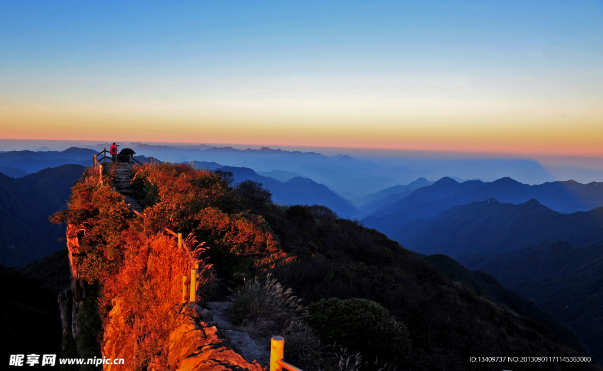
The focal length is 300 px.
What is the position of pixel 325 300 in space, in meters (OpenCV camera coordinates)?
(0.56, 2.69, 6.98)

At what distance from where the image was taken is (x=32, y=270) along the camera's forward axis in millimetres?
42406

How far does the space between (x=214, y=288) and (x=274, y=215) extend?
12.5m

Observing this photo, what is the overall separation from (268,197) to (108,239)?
56.2ft

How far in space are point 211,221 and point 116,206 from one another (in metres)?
3.25

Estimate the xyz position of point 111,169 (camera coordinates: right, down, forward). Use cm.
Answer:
(-1175, -97, 1847)

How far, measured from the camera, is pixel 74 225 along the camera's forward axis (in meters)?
11.0

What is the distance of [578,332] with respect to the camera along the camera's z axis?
53.6 meters

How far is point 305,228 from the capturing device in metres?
22.2

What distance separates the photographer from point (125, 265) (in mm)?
8383

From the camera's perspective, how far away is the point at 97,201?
11094 millimetres

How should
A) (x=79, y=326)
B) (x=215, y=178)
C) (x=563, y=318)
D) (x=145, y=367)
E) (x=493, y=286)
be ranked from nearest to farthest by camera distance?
(x=145, y=367) → (x=79, y=326) → (x=215, y=178) → (x=493, y=286) → (x=563, y=318)

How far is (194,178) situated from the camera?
593 inches

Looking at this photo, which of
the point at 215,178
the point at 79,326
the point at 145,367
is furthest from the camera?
the point at 215,178

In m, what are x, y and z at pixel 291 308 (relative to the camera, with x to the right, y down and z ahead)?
(-0.24, 2.84, 6.91)

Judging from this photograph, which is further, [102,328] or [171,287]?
[102,328]

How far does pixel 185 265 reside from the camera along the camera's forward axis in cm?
645

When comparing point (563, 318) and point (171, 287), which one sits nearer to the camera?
point (171, 287)

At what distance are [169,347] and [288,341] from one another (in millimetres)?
1992

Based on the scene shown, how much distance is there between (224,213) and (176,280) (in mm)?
4999

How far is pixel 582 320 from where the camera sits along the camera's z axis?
5734cm

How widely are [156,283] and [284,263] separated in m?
3.99

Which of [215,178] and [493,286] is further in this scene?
[493,286]
